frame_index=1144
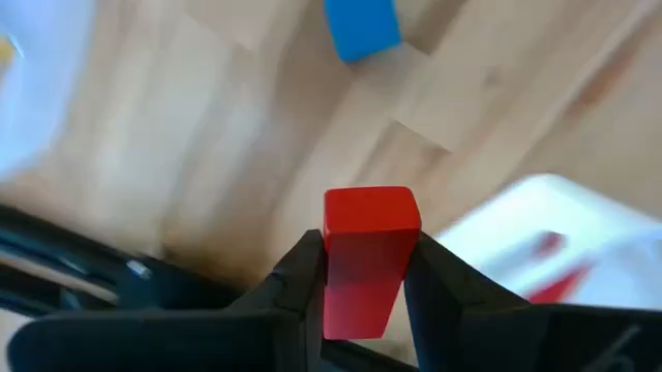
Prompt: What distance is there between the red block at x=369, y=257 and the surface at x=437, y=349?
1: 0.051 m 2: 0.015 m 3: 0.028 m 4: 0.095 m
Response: 3

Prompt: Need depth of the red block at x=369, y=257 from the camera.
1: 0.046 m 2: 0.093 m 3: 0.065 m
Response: 2

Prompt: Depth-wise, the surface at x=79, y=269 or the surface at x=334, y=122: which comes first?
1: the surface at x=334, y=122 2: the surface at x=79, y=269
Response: 1

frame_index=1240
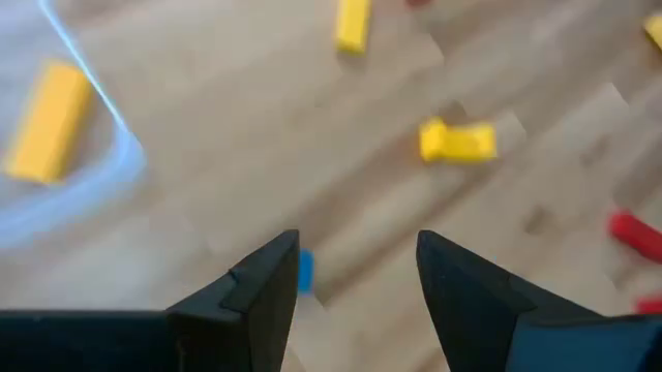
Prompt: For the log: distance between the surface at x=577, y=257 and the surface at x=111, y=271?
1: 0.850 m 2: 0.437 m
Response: 2

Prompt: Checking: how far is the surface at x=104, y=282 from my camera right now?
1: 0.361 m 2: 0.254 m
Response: 2

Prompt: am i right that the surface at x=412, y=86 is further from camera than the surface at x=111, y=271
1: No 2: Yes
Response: 2

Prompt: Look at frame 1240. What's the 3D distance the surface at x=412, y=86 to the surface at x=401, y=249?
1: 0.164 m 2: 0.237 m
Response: 1

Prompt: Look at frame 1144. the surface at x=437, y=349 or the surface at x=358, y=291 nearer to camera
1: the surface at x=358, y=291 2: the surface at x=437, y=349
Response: 2

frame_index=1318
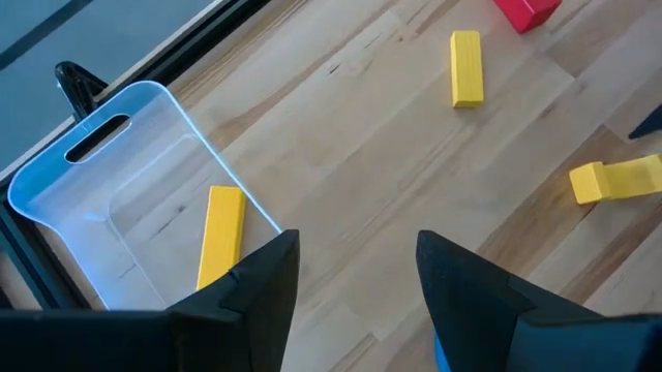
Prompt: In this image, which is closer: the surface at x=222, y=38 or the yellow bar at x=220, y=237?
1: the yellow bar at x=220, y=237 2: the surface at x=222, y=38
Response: 1

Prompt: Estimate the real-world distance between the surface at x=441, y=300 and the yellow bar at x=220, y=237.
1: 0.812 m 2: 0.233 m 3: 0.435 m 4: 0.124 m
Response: 2

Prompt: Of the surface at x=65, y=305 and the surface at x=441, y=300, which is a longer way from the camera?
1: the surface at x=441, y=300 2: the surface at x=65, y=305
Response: 2

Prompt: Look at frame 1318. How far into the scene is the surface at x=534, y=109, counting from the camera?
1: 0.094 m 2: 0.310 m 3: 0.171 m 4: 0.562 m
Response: 2

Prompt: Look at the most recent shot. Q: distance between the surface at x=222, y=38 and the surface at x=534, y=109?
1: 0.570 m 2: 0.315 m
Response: 2

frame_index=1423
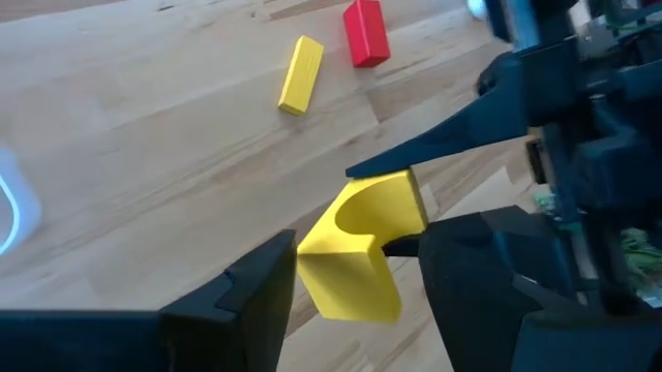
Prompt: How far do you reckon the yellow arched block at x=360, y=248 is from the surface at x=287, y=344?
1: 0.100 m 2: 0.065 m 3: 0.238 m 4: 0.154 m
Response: 3

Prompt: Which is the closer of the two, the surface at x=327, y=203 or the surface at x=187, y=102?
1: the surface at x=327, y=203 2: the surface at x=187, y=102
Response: 2

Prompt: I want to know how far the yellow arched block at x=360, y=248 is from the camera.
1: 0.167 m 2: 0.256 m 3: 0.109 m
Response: 3

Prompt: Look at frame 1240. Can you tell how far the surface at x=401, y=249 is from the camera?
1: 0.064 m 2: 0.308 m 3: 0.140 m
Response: 2

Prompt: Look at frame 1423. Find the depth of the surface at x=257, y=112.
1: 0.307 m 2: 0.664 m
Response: 1

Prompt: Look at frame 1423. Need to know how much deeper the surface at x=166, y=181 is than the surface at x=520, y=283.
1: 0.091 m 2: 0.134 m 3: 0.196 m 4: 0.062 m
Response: 3

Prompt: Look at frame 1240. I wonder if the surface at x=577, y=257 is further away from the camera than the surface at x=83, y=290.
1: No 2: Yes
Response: 2

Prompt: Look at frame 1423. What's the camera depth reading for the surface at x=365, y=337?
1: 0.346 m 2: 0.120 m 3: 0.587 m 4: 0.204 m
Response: 1

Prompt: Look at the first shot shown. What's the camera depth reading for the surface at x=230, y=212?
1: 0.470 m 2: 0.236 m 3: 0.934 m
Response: 2

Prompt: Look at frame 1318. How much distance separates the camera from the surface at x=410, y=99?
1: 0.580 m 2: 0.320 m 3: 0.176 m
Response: 2

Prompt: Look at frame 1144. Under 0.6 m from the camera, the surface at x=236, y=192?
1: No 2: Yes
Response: 2

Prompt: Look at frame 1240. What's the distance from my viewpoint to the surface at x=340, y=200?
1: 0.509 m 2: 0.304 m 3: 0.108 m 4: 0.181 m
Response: 2

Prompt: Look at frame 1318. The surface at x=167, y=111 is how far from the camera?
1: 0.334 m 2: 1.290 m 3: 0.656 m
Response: 1

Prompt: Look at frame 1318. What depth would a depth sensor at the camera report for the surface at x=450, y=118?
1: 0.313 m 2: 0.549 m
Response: 1

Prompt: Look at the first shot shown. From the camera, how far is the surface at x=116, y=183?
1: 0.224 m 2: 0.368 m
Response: 1

